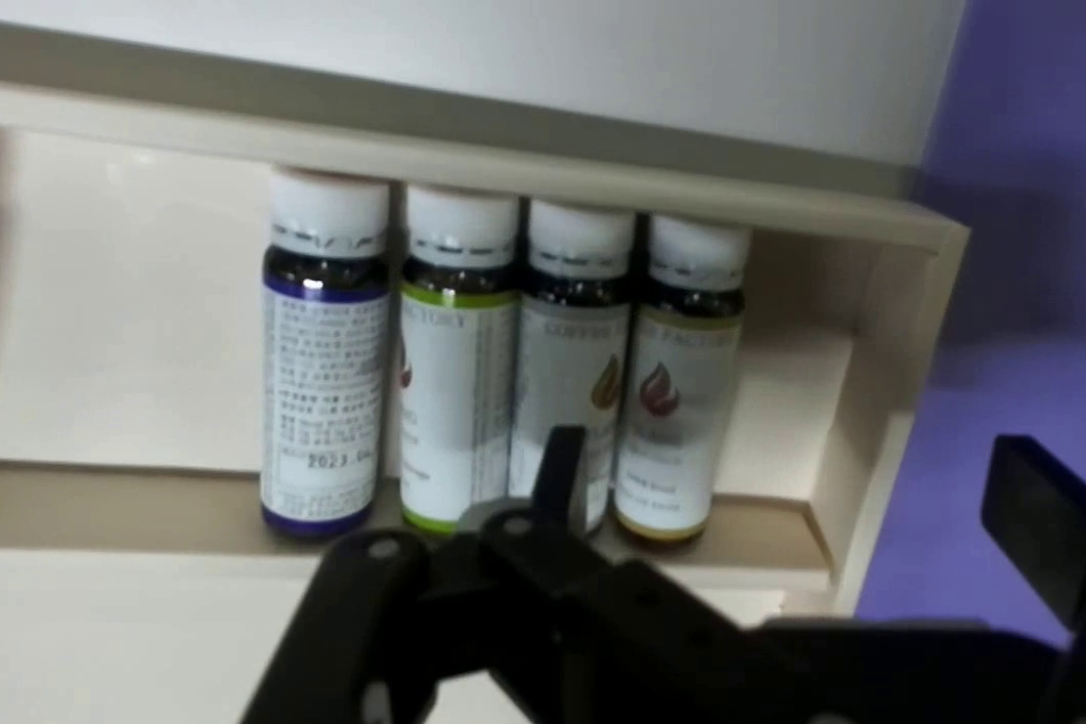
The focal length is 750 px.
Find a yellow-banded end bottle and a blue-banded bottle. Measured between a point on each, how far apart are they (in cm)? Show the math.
Yellow-banded end bottle: pixel (679, 410), depth ≈ 17.4 cm
Blue-banded bottle: pixel (326, 389), depth ≈ 15.6 cm
Gap across the image ≈ 7.4 cm
Depth gap = 17.4 - 15.6 = 1.8 cm
Distance = sqrt(gap across the image^2 + depth gap^2) = sqrt(7.4^2 + 1.8^2) = 7.6 cm
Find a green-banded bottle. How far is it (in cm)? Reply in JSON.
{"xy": [459, 400], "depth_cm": 16.5}
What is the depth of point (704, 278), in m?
0.163
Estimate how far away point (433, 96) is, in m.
0.158
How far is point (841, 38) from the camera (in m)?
0.165
